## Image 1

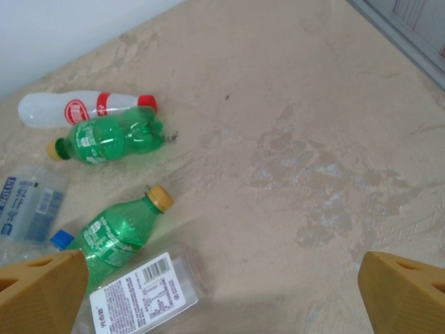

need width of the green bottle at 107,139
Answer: around 5.6 cm
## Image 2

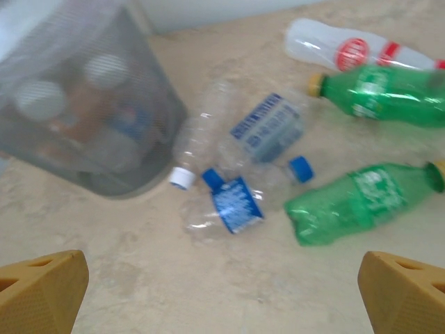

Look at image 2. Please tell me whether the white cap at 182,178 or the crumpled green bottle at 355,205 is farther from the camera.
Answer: the white cap
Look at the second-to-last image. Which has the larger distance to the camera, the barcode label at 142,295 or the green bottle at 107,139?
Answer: the green bottle
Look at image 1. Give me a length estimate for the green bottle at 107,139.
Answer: around 16.1 cm
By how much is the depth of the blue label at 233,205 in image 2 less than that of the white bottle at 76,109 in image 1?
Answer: 9.5 cm
